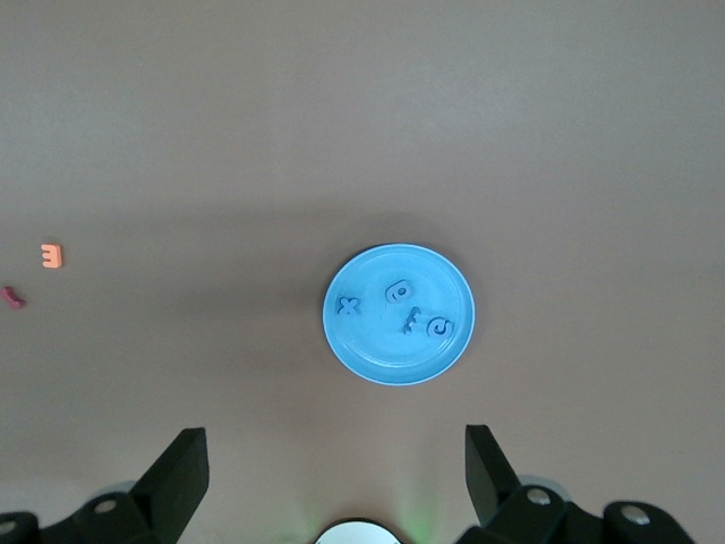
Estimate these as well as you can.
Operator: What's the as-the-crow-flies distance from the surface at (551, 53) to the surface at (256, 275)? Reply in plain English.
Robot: I get 45.1 cm.
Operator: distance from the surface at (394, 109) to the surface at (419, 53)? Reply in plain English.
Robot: 6.7 cm
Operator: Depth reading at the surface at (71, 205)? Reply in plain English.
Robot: It's about 56.8 cm away.
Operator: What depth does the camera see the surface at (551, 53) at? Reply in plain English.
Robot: The depth is 50.3 cm.
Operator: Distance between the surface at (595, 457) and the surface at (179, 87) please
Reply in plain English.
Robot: Roughly 76.4 cm in a straight line.
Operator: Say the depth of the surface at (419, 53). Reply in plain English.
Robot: I'd estimate 50.8 cm.
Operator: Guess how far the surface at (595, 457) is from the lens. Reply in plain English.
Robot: Roughly 64.6 cm from the viewpoint.
